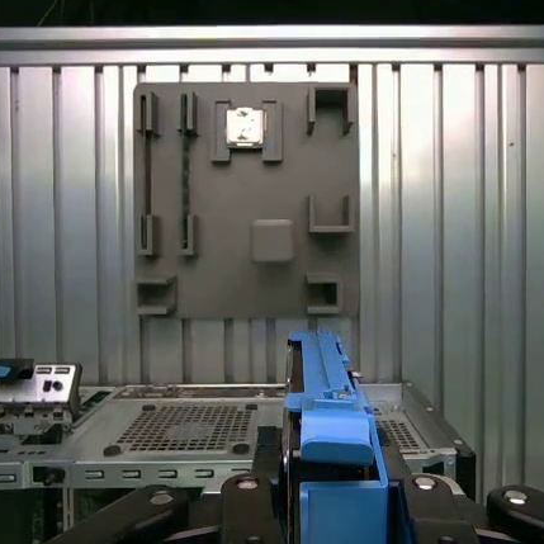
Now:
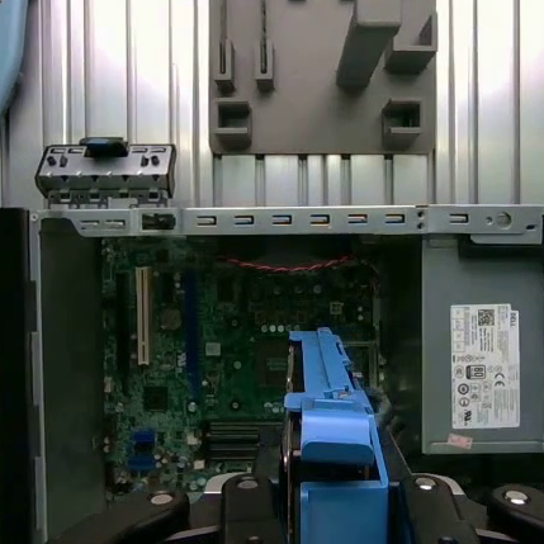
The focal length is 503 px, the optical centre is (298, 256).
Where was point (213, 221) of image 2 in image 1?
[101, 475]
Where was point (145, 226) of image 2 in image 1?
[36, 479]
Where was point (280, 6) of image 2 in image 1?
[204, 174]
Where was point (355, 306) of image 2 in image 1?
hidden
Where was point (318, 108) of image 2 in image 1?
[242, 274]
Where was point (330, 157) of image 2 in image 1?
[255, 321]
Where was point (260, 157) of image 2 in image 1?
[186, 321]
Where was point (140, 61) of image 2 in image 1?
[67, 224]
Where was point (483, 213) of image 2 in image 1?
hidden
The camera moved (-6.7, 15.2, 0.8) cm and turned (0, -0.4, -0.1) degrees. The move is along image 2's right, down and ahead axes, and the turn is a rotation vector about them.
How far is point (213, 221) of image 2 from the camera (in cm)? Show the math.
Match in image 1: (101, 475)
Lens distortion: small
Without the rotation = (101, 475) rotated by (0, 0.4, 0.1) degrees = (105, 474)
Disparity in y = 474 - 221 = 253 px
Pixels from centre = 474 - 256 = 218 px
Depth = (focal length * move down - pixels from centre * move ahead) / disparity = (503 * 15.2 - 218 * 0.8) / 253 = (7645.6 - 174.4) / 253 = 7471.2 / 253 = 29.5 cm
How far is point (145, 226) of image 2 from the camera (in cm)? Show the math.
Match in image 1: (36, 479)
Lens distortion: small
Without the rotation = (36, 479) rotated by (0, 0.4, 0.1) degrees = (40, 478)
Disparity in y = 478 - 226 = 252 px
Pixels from centre = 478 - 256 = 222 px
Depth = (focal length * move down - pixels from centre * move ahead) / disparity = (503 * 15.2 - 222 * 0.8) / 252 = (7645.6 - 177.6) / 252 = 7468 / 252 = 29.6 cm
